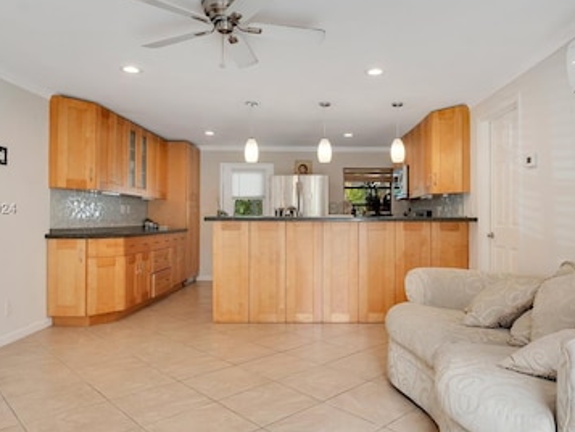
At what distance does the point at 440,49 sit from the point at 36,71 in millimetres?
3334

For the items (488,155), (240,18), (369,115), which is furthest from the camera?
(369,115)

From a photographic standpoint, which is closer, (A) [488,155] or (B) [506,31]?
(B) [506,31]

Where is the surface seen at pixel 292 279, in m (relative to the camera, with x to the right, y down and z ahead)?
(0.08, 0.66, 4.21)

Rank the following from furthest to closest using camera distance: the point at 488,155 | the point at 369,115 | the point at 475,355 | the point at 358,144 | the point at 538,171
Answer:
the point at 358,144
the point at 369,115
the point at 488,155
the point at 538,171
the point at 475,355

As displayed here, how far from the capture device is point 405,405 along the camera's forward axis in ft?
7.58

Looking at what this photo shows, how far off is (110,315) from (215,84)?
265 centimetres

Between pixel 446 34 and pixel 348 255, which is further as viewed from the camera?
pixel 348 255

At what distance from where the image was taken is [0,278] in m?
3.71

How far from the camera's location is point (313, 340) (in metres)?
3.58

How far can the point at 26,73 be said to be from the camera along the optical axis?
145 inches

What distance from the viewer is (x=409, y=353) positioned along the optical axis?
92.2 inches

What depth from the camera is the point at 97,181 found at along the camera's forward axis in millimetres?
4530

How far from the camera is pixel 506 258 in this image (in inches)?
135

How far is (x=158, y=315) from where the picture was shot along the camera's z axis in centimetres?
476

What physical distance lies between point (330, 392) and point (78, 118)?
3703mm

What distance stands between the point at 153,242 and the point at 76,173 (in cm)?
128

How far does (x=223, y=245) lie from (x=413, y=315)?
2.30m

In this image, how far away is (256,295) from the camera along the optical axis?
4.23 metres

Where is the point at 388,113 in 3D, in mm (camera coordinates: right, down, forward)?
(1239, -1222, 4696)

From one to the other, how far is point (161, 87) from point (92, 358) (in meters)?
2.44

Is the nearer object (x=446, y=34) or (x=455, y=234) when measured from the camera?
(x=446, y=34)

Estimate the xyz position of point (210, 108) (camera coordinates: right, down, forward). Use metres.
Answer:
(-0.85, -1.23, 4.73)
